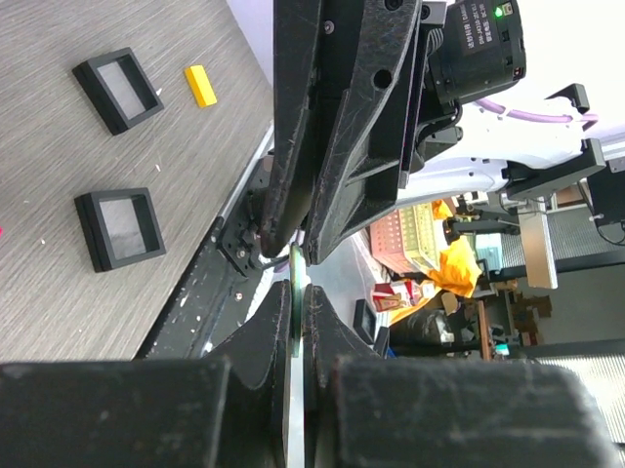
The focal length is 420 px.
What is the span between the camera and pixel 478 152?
40.8 cm

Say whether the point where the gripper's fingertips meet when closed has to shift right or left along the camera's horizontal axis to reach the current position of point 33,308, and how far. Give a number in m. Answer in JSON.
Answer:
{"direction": "left", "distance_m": 0.204}

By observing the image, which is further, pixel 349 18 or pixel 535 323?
pixel 535 323

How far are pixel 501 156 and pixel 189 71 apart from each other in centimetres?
38.4

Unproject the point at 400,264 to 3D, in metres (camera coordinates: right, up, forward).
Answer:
(0.228, -0.080, 1.099)

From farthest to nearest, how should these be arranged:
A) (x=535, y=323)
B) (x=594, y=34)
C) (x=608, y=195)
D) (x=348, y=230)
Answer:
(x=535, y=323) → (x=608, y=195) → (x=594, y=34) → (x=348, y=230)

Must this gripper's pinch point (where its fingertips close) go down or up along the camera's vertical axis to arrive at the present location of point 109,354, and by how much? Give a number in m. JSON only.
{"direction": "down", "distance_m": 0.086}

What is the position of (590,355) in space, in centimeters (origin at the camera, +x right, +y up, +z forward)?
(208.4, -91.2, 318.6)

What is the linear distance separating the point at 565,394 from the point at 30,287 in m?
0.365

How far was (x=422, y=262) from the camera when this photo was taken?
43.19 inches

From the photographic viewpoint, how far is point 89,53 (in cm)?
40.6

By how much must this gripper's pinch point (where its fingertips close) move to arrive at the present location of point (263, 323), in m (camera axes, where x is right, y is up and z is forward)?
(-0.005, -0.002, -0.051)

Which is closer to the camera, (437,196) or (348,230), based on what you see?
(348,230)

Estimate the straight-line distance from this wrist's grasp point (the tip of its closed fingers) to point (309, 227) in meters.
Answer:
0.023

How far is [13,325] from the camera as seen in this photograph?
11.64 inches

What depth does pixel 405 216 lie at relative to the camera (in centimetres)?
105.5

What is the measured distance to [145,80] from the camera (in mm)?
443

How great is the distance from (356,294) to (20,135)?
692 millimetres

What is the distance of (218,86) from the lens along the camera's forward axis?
598mm

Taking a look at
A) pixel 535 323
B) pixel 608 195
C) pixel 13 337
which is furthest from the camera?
pixel 535 323

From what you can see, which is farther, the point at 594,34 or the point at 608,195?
the point at 608,195

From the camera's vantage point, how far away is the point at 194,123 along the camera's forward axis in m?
0.534

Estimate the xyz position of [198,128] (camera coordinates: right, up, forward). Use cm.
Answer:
(-14.6, 13.6, 53.7)

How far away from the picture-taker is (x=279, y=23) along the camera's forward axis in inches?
7.10

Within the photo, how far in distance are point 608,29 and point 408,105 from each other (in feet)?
2.075

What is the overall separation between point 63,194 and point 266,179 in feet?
1.090

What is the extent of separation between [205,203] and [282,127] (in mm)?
369
